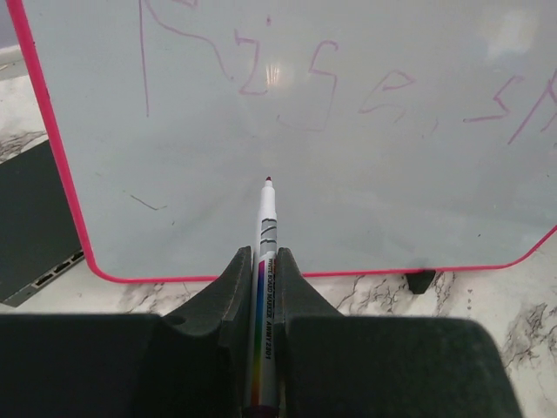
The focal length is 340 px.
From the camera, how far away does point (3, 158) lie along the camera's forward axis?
304 mm

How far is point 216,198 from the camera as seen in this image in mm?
227

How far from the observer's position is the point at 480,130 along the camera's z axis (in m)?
0.227

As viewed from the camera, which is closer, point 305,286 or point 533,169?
point 305,286

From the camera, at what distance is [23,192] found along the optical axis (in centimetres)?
27.4

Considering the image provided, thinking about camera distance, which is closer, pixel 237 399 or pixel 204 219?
pixel 237 399

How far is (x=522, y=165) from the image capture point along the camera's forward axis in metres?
0.259

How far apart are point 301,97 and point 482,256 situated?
0.880 ft

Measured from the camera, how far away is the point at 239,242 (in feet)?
0.862

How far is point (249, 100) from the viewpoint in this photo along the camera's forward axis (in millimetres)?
183

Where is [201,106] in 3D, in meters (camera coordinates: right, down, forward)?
(-0.042, -0.057, 0.181)

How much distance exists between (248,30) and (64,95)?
9.4 cm

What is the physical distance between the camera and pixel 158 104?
0.576ft

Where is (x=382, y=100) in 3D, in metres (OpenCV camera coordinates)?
(0.059, -0.066, 0.198)

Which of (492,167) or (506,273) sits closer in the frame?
(492,167)

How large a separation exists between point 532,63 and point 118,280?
31.7cm

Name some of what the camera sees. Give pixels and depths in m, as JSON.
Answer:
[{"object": "marker", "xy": [266, 218], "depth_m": 0.163}]

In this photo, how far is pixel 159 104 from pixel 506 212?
0.962ft
